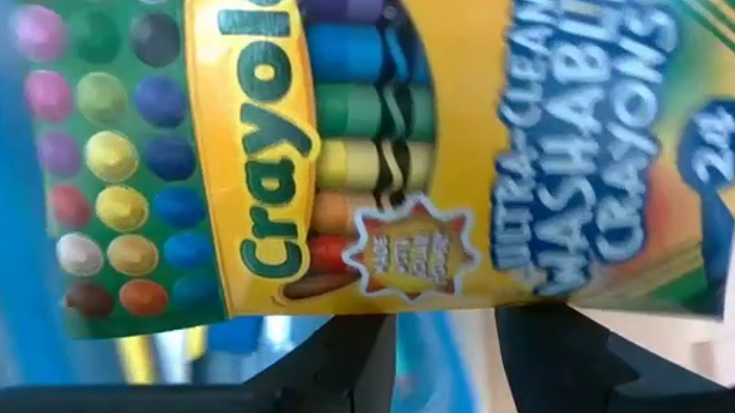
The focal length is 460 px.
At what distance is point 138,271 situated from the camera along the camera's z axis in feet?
0.274

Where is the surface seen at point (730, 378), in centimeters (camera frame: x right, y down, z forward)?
(16.0, 7.6, 18.6)

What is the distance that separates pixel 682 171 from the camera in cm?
8.0

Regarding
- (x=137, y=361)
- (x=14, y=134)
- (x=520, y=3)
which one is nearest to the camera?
(x=520, y=3)

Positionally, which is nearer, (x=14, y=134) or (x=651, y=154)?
(x=651, y=154)

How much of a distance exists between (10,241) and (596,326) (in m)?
0.241

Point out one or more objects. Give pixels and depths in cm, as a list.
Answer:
- crayon box (386, 143): 7.8 cm

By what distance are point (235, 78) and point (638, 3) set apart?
0.070 metres

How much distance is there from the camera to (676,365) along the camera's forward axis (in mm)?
60

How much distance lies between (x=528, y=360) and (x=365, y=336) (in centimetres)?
3.2

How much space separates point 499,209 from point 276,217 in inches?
1.55

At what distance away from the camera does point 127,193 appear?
0.266 ft

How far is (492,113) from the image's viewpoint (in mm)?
77

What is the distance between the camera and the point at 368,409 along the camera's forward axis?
6.7 centimetres

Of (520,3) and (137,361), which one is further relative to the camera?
(137,361)

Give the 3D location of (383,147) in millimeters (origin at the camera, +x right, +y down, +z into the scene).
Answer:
(3, -10, 78)

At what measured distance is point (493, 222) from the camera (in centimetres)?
8.1

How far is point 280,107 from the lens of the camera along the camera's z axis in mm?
76
